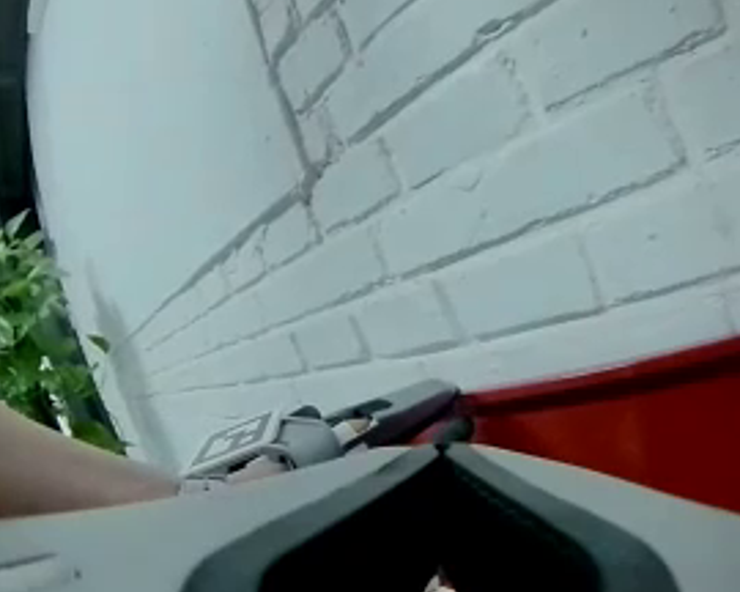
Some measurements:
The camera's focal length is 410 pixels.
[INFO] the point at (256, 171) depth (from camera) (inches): 17
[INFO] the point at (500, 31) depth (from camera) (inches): 8
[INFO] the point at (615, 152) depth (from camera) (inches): 8
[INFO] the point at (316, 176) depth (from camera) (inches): 15
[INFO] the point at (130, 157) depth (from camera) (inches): 29
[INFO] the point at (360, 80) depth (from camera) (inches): 12
